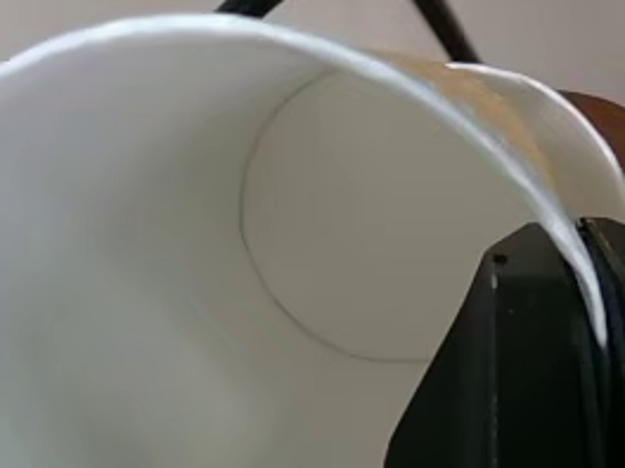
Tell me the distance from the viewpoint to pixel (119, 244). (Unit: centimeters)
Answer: Approx. 12 cm.
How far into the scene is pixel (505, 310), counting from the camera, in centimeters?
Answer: Approx. 7 cm.
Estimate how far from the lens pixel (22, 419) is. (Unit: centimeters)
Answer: Approx. 11 cm.
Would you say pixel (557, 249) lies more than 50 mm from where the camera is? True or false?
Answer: True.
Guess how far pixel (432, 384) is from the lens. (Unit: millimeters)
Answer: Approx. 69 mm.
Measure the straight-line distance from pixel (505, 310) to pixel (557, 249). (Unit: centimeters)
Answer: Approx. 1 cm.
